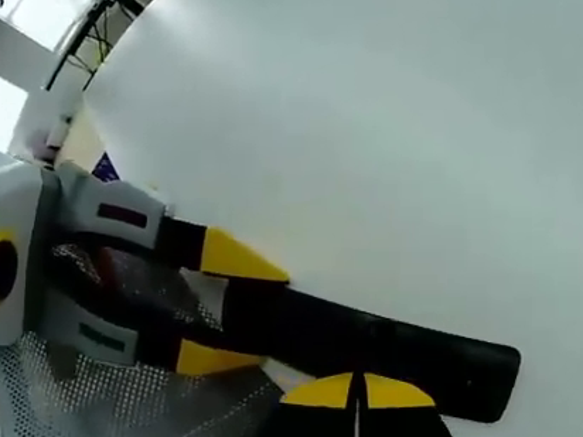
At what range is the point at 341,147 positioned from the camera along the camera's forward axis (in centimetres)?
16.5

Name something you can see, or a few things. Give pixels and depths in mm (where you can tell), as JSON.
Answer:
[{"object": "mesh", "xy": [84, 419]}, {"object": "wide white tabletop", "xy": [466, 94], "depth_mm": 136}, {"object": "remote", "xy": [395, 348], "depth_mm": 118}]

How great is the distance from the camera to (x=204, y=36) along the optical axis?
0.964ft

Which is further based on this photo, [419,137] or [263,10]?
[263,10]

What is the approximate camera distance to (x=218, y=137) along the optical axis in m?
0.22

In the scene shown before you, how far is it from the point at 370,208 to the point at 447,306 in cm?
6.3

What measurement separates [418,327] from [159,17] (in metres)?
0.62

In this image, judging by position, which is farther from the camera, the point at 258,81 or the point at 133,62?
the point at 133,62

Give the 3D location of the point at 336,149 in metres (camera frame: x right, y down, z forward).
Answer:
(0.025, -0.040, 0.167)

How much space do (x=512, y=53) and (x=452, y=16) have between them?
0.177 feet

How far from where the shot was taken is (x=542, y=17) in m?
0.12

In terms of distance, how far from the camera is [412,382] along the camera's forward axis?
0.11 m

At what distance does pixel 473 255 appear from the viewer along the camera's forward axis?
0.12m

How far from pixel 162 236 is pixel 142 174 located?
0.17 m

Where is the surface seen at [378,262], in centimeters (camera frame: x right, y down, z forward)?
(4.2, 2.2, 14.0)

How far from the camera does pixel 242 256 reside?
147 millimetres

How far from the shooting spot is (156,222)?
132mm

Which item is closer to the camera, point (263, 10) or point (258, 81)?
point (258, 81)
